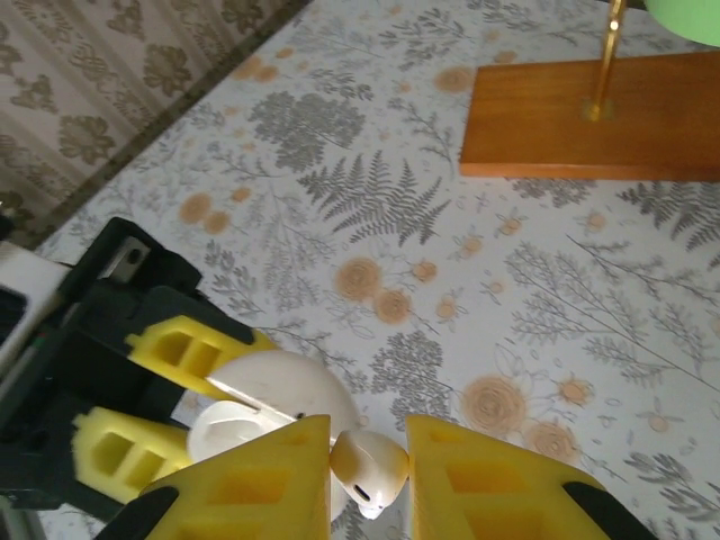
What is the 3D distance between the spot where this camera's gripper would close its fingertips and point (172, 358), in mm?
80

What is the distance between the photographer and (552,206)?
0.354m

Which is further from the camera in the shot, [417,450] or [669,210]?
[669,210]

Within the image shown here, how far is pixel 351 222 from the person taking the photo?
0.406m

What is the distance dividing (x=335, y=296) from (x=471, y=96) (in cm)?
22.7

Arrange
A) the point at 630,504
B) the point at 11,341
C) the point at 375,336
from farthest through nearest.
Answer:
1. the point at 375,336
2. the point at 630,504
3. the point at 11,341

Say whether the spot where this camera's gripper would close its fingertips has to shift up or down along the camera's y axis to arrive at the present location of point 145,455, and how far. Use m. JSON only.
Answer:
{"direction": "down", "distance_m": 0.019}

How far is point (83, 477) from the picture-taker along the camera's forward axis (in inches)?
4.88

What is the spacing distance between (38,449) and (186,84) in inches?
23.89

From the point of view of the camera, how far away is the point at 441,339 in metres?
0.331

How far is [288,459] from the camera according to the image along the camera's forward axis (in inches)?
2.83

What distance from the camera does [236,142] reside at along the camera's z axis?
50.7cm

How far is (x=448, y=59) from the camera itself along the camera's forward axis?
0.469 metres

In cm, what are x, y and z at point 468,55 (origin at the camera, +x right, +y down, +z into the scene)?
(11.2, -22.7, 46.3)

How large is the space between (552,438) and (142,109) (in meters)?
0.627

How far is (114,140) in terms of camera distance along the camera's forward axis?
0.596 meters

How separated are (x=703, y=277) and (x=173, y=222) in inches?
18.78

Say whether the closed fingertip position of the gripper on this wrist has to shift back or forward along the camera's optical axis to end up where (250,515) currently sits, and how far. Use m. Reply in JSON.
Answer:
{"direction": "back", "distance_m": 0.035}

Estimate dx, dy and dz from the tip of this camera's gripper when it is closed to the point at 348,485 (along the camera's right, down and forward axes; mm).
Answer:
(-4, 11, 2)

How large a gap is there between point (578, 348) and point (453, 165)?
0.192 metres

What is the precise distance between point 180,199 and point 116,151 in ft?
0.660

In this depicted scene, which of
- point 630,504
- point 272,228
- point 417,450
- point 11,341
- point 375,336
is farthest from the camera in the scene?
point 272,228

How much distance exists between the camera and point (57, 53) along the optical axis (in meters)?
0.505

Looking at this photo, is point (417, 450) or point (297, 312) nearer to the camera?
point (417, 450)

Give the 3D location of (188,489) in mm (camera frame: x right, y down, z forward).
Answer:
(-25, 32, 63)

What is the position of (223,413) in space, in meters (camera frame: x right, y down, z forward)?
(-0.041, 0.042, 0.127)
